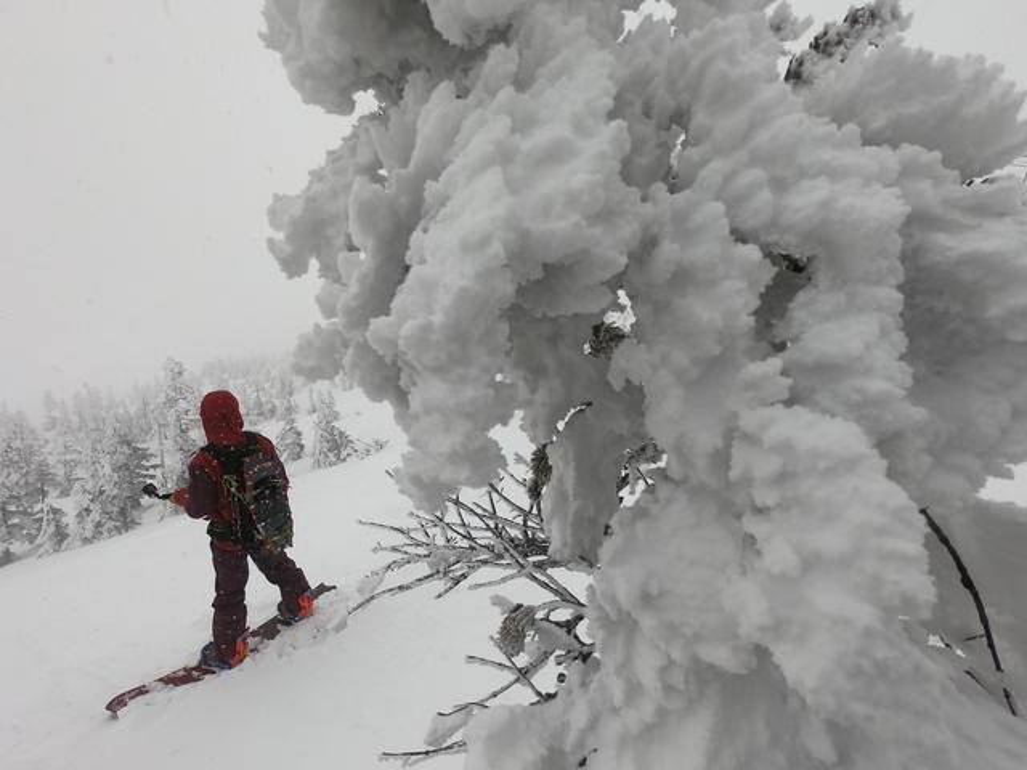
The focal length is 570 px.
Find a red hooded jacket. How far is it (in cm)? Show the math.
Location: (211, 469)
Edge pixels: (214, 543), (228, 392)
Apparent size = √((228 − 214)² + (543 − 392)²) = 152 px
Real size ≈ 80.2 cm
Distance from the camera = focal length × real size ÷ apparent size = 570 × 80.2 ÷ 152 = 300.8 cm
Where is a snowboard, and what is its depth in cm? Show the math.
Location: (201, 669)
Edge pixels: (109, 711), (334, 589)
Apparent size = √((334 − 109)² + (711 − 589)²) = 256 px
Real size ≈ 153.2 cm
Distance from the camera = focal length × real size ÷ apparent size = 570 × 153.2 ÷ 256 = 341.1 cm
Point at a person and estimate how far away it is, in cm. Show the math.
Location: (228, 541)
Edge pixels: (212, 393), (244, 656)
Apparent size = √((244 − 212)² + (656 − 393)²) = 265 px
Real size ≈ 154.1 cm
Distance from the camera = focal length × real size ÷ apparent size = 570 × 154.1 ÷ 265 = 331.5 cm
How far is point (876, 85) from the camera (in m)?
1.342
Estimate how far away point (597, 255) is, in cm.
124.6
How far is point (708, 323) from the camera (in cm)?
124.1
